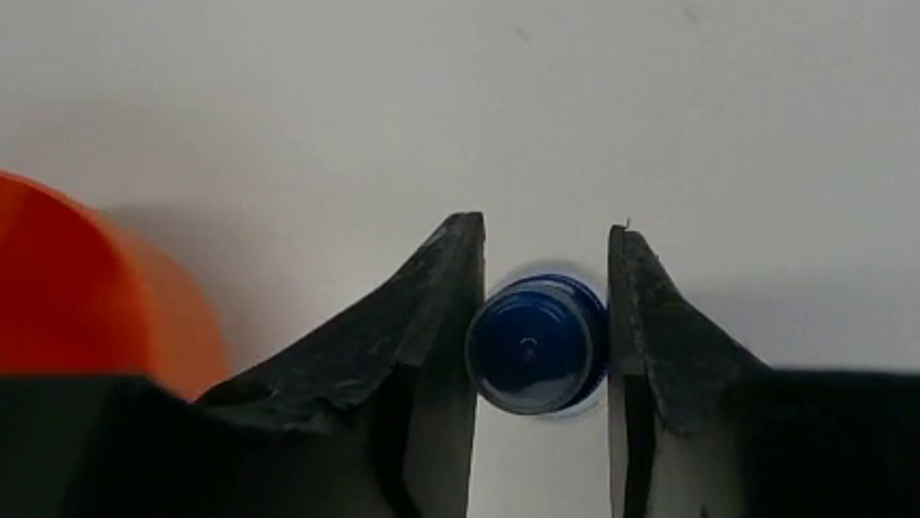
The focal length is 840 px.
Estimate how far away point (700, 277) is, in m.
0.36
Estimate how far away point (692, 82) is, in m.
0.38
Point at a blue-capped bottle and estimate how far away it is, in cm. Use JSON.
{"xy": [540, 334], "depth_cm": 11.6}
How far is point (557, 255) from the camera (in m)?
0.35
